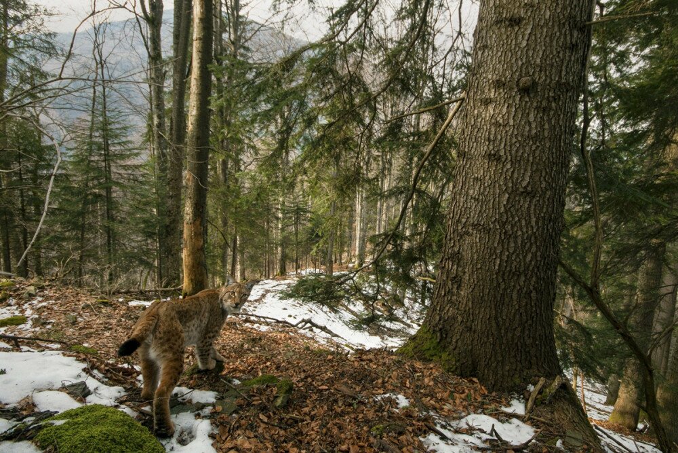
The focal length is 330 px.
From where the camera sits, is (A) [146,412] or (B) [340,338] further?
(B) [340,338]

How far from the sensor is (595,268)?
279 centimetres

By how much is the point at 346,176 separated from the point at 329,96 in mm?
1335

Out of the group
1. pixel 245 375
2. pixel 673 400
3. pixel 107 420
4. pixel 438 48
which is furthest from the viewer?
pixel 673 400

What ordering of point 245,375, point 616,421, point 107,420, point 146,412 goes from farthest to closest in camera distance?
point 616,421 > point 245,375 > point 146,412 > point 107,420

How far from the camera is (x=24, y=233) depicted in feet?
39.1

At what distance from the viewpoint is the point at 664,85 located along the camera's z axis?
5.20 metres

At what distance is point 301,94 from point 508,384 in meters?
4.60

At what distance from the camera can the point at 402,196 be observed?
237 inches

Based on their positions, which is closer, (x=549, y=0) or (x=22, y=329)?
(x=549, y=0)

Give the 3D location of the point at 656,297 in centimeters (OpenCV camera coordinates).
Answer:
(789, 175, 815)

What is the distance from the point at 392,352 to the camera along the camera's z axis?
3.99 metres

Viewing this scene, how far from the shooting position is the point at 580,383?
19.5 metres

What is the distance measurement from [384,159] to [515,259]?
3.24m

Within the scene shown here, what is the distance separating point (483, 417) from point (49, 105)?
18.8ft

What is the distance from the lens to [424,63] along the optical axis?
5.52 meters

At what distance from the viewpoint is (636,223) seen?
6621 millimetres

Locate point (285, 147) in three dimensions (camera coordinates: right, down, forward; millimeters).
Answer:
(-898, -1327, 5531)

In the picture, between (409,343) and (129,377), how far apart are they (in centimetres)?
300

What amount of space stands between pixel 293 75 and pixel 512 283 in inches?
167

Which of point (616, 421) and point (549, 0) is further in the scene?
point (616, 421)

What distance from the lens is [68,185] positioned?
12039 millimetres

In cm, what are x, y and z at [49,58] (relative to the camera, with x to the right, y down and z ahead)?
(-836, -485, 946)
